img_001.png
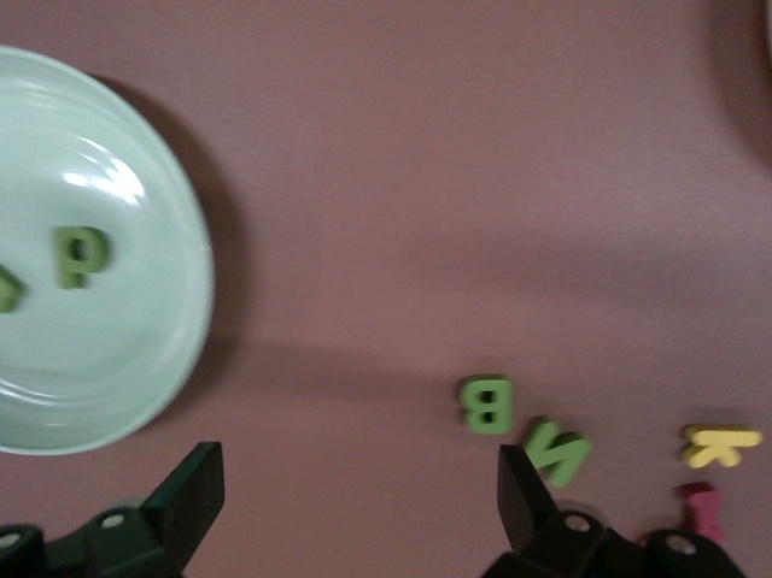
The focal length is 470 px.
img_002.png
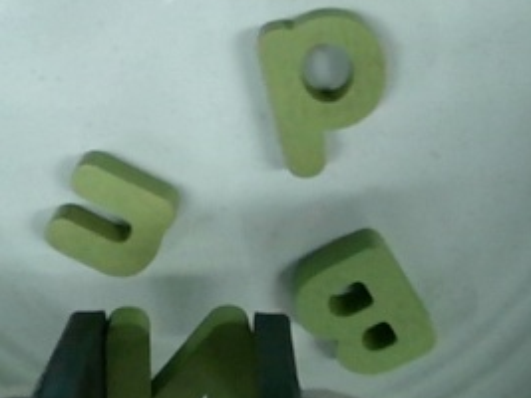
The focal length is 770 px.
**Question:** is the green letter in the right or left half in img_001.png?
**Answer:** left

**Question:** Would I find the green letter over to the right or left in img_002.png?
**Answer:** right

